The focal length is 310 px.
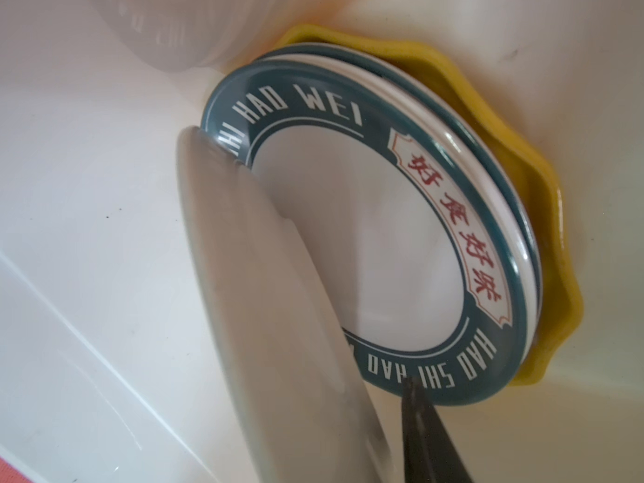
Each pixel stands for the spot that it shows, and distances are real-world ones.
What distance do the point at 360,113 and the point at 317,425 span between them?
82 millimetres

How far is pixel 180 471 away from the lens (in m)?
0.222

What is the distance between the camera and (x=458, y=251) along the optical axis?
0.334 ft

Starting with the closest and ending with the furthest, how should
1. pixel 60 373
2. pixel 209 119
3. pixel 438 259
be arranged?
pixel 438 259 → pixel 209 119 → pixel 60 373

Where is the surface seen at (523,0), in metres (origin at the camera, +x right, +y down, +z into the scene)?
(0.060, -0.067, 0.080)

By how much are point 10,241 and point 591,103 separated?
0.247 meters

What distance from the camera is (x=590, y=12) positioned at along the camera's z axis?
0.072 m

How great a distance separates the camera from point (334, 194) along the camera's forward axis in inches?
5.27

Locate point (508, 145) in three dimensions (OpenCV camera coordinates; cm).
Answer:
(5.7, -2.7, 8.5)

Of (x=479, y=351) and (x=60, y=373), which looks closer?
(x=479, y=351)

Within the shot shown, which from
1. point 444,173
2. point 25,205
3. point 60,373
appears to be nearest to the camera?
point 444,173

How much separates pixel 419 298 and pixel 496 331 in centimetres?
3.3

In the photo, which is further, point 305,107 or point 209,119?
point 209,119

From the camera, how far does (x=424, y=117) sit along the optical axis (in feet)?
0.277

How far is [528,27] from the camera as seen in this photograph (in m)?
0.083

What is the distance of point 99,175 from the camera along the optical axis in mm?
185

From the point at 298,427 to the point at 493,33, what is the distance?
0.120 m

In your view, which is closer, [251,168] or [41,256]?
[251,168]

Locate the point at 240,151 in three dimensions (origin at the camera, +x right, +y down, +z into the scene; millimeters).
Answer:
(-37, -40, 152)

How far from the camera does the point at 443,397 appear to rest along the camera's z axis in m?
0.146

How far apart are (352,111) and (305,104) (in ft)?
0.071

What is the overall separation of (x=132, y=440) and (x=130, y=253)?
104 mm

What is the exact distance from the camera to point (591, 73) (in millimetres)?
78
